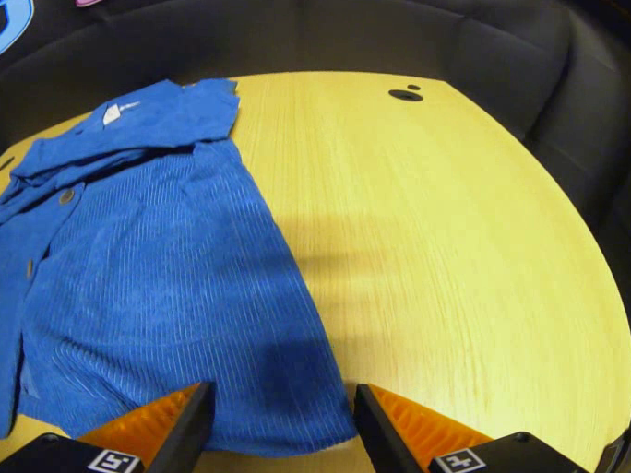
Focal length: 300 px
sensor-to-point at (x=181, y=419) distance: 8.7 centimetres
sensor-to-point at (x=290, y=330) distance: 15.1 centimetres
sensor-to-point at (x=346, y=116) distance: 33.6 centimetres
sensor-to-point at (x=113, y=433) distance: 6.5 centimetres
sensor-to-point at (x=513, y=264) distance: 19.2 centimetres
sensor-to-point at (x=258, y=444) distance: 10.7 centimetres
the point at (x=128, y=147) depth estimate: 25.0 centimetres
